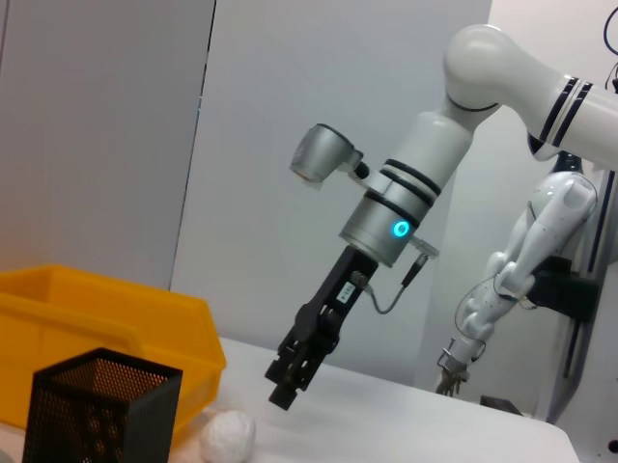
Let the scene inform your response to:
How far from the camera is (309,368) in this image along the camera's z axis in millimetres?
580

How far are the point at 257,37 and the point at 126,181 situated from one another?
302mm

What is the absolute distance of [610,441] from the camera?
1902 mm

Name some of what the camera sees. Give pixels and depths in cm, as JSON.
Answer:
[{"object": "ball", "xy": [229, 437], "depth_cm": 51.3}]

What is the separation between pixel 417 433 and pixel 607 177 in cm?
157.6

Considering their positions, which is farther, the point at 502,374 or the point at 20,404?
the point at 502,374

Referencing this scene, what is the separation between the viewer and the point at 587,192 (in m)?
1.904

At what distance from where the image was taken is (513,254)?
213.4cm

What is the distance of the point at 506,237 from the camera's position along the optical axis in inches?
97.87

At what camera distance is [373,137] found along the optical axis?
86.1cm

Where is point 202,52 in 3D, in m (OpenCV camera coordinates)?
(-0.148, -0.269, 0.876)

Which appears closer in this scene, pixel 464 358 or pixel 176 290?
pixel 176 290

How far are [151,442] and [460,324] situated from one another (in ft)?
6.733

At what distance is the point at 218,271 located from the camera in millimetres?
927

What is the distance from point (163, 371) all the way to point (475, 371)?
7.409 feet

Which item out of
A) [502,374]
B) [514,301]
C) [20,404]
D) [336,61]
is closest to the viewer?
[20,404]

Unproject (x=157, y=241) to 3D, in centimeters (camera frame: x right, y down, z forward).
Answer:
(-21.5, 1.1, 87.5)

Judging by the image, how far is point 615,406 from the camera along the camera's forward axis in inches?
74.78
